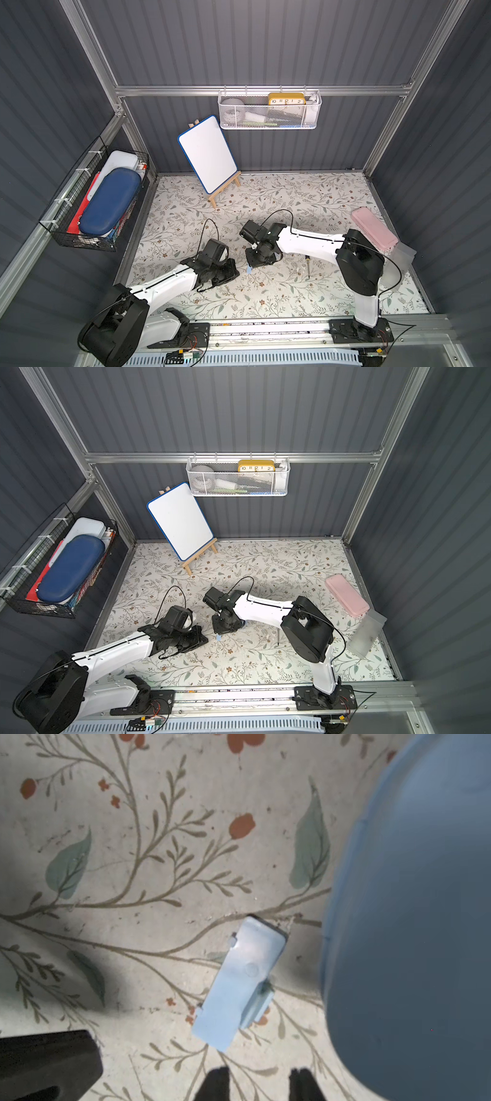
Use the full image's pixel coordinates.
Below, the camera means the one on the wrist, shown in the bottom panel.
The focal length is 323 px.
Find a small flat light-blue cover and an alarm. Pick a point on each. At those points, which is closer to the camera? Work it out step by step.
Small flat light-blue cover: pixel (239, 984), depth: about 12.8 cm
Alarm: pixel (488, 920), depth: about 6.5 cm
Comparison: 6.5 < 12.8
Closer to the camera: alarm
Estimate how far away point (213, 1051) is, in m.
0.141
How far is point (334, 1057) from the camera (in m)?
0.129
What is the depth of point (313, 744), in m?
0.098
